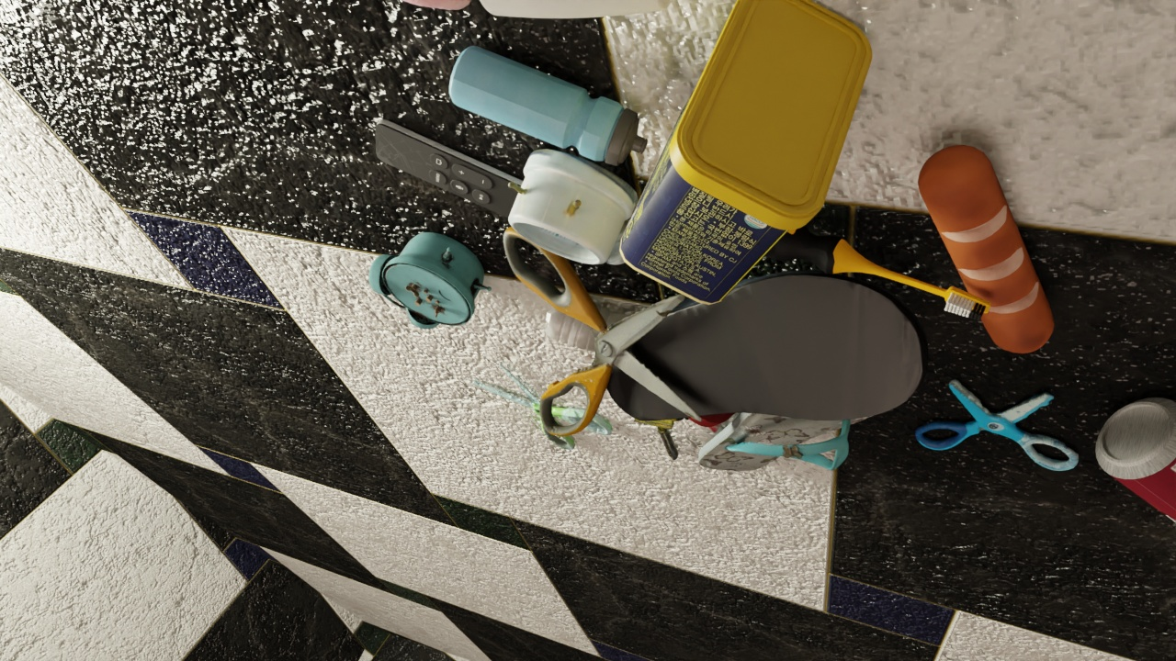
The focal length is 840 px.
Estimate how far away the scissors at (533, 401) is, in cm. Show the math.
Edge pixels: (474, 381), (612, 431)
Actual size parallel to the image plane ≈ 16.6 cm
Size in the image = √((612 - 474)² + (431 - 381)²) = 147 px
Distance from the camera = focal length · actual size / size in the image = 840 · 16.6 / 147 = 94.9 cm
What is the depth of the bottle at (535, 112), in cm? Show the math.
Edge pixels: (451, 70), (644, 147)
Actual size parallel to the image plane ≈ 13.4 cm
Size in the image = √((644 - 451)² + (147 - 70)²) = 208 px
Distance from the camera = focal length · actual size / size in the image = 840 · 13.4 / 208 = 54.1 cm
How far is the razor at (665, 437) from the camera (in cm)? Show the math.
Edge pixels: (636, 418), (675, 459)
Actual size parallel to the image plane ≈ 5.9 cm
Size in the image = √((675 - 636)² + (459 - 418)²) = 57 px
Distance from the camera = focal length · actual size / size in the image = 840 · 5.9 / 57 = 86.9 cm
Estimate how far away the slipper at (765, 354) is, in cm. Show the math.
Edge pixels: (614, 370), (923, 370)
Actual size parallel to the image plane ≈ 23.5 cm
Size in the image = 923 - 614 = 309 px
Distance from the camera = focal length · actual size / size in the image = 840 · 23.5 / 309 = 63.9 cm
